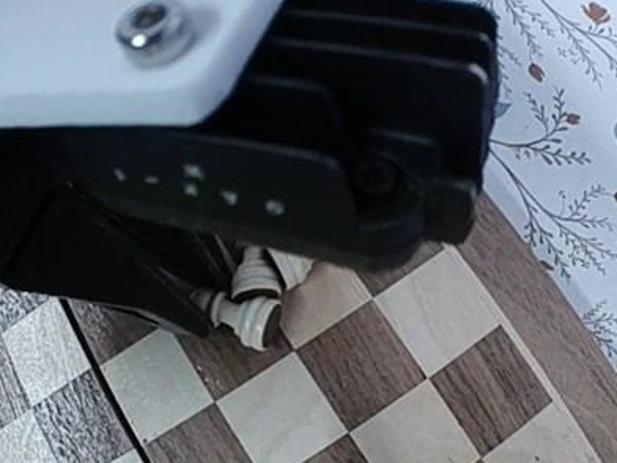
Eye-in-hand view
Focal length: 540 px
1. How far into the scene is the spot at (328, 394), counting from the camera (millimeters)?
159 millimeters
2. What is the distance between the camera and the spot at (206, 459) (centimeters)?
15.2 centimeters
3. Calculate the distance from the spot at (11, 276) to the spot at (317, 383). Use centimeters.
9.7 centimeters
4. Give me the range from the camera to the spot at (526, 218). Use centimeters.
20.4 centimeters
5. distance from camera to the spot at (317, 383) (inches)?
6.3 inches
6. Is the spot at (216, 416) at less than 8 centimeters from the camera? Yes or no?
no
